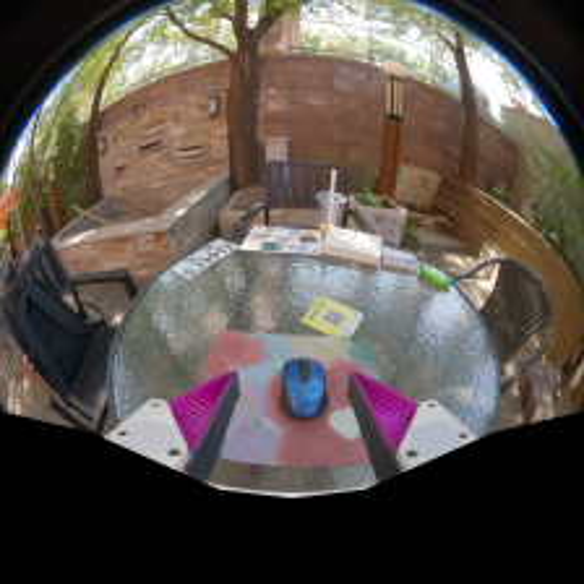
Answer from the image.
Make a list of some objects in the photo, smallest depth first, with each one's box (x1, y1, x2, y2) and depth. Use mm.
1. colorful mouse pad: [201, 331, 378, 467], 238 mm
2. blue computer mouse: [279, 357, 328, 420], 250 mm
3. yellow QR code card: [302, 297, 362, 336], 399 mm
4. green plastic object: [420, 263, 451, 289], 498 mm
5. sticker sheet: [172, 240, 237, 279], 514 mm
6. white book: [383, 245, 420, 274], 535 mm
7. white book: [349, 232, 383, 266], 559 mm
8. white book: [321, 227, 355, 258], 561 mm
9. sticker sheet: [240, 224, 321, 256], 630 mm
10. black outdoor chair: [232, 162, 373, 232], 1168 mm
11. stone planter: [52, 175, 232, 279], 1509 mm
12. stone planter: [347, 196, 407, 245], 1669 mm

